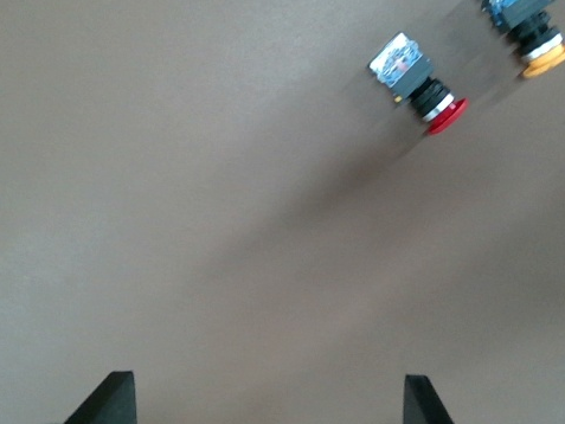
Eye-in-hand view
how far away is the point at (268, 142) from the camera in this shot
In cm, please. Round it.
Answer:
40 cm
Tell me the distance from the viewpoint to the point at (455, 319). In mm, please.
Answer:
431 mm
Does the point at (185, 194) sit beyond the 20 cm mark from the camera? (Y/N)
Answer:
Y
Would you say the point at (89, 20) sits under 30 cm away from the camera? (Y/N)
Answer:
N
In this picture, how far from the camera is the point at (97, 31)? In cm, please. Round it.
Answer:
39 cm
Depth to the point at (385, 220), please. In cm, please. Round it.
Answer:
41 cm
